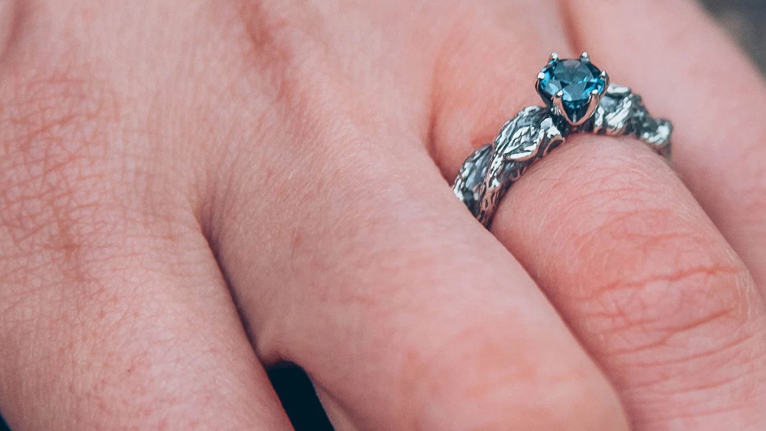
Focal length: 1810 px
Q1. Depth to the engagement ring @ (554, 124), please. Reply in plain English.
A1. Estimated at 13.6 centimetres.

